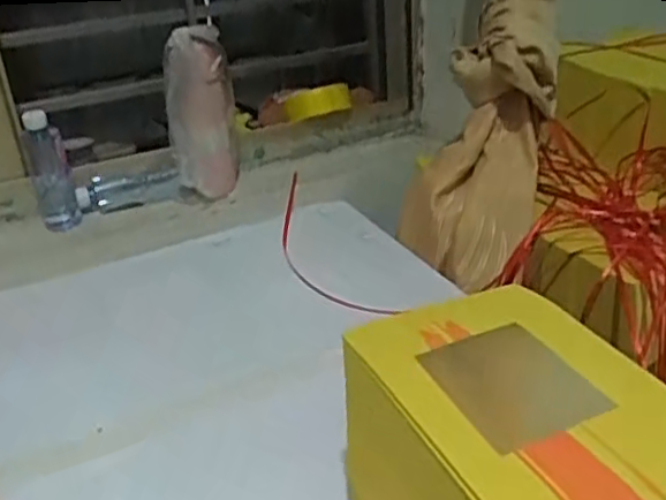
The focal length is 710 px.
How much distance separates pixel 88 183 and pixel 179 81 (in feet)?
0.745

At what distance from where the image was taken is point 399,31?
1.268 meters

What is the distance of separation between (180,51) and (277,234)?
30.8 centimetres

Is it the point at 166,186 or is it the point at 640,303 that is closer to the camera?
the point at 640,303

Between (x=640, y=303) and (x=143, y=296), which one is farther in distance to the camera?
(x=143, y=296)

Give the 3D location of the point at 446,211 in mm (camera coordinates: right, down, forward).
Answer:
(170, -58, 1066)

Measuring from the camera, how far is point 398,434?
1.550 ft

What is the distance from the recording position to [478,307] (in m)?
0.550

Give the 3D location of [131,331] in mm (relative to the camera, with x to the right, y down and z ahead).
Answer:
(-318, 129, 1123)

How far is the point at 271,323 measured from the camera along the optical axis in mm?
1050

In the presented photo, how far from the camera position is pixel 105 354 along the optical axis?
3.694ft

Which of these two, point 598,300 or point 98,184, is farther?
point 98,184

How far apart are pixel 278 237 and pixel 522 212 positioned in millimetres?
372

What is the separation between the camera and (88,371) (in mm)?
1122

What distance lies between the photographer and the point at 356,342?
51.5 centimetres

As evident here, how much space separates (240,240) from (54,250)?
0.931 ft

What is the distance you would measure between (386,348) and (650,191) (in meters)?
0.757

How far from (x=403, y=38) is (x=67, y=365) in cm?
79.9

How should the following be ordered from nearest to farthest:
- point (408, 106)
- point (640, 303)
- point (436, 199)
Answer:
point (640, 303) → point (436, 199) → point (408, 106)

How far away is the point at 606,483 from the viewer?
395 millimetres

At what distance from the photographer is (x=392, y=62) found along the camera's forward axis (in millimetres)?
1342

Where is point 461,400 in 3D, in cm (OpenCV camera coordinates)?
(9.4, 11.0, 51.8)

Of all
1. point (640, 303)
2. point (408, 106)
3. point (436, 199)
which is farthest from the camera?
point (408, 106)
